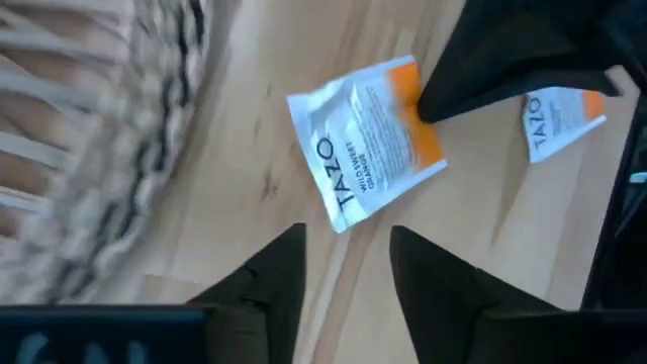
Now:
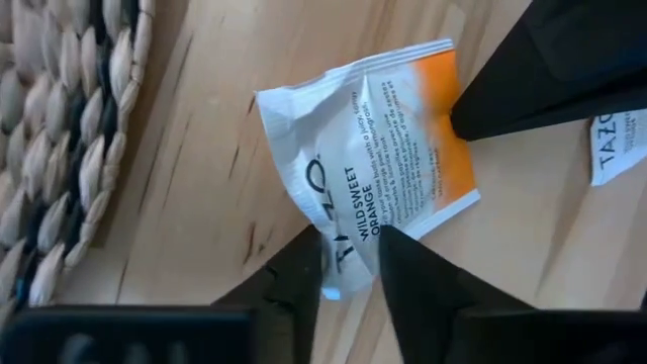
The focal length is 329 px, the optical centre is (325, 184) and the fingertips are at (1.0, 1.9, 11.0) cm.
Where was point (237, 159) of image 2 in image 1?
[259, 125]
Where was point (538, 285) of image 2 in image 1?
[491, 242]
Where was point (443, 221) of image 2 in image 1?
[421, 181]
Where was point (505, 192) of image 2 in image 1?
[462, 162]
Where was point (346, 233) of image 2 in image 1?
[348, 186]
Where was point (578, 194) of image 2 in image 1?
[520, 168]
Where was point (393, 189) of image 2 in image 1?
[380, 156]
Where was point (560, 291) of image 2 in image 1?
[511, 249]
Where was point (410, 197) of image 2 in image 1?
[394, 162]
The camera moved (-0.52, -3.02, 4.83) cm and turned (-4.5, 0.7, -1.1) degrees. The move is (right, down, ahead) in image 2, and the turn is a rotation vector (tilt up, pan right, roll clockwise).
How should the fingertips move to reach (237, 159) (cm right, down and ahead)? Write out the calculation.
Match in image 1: (259, 125)
Lens distortion: small
With the camera's turn undone = (259, 125) rotated by (4.5, -0.7, 1.1) degrees = (255, 96)
Disparity in y = 96 - 159 = -63 px
Pixels from centre = 96 - 184 = -88 px
Depth = (focal length * move down - pixels from centre * move ahead) / disparity = (329 * (-3.02) - (-88) * 4.83) / (-63) = (-993.58 - (-425.04)) / (-63) = -568.54 / (-63) = 9.0 cm
Right of the camera = (x - centre x) * depth / focal length = (237 - 325) * 9.0 / 329 = -2.4 cm
Down from the camera = (y - centre y) * depth / focal length = (159 - 184) * 9.0 / 329 = -0.7 cm
From the fingertips = (right, down, depth) - fingertips = (-2.4, -0.7, 9.0) - (1.0, 1.9, 11.0) = (-3.4, -2.6, -2.0) cm
Is that point where the fingertips would close? no
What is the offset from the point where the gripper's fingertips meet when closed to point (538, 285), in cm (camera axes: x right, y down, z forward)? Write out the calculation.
Match in image 1: (491, 242)
Lens distortion: small
With the camera's turn undone = (491, 242) rotated by (4.5, -0.7, 1.1) degrees = (483, 218)
Disparity in y = 218 - 285 = -67 px
Pixels from centre = 218 - 184 = 34 px
Depth = (focal length * move down - pixels from centre * move ahead) / disparity = (329 * (-3.02) - 34 * 4.83) / (-67) = (-993.58 - 164.22) / (-67) = -1157.8 / (-67) = 17.3 cm
Right of the camera = (x - centre x) * depth / focal length = (538 - 325) * 17.3 / 329 = 11.2 cm
Down from the camera = (y - centre y) * depth / focal length = (285 - 184) * 17.3 / 329 = 5.3 cm
From the fingertips = (right, down, depth) - fingertips = (11.2, 5.3, 17.3) - (1.0, 1.9, 11.0) = (10.2, 3.4, 6.3) cm
Is that point where the fingertips would close? no
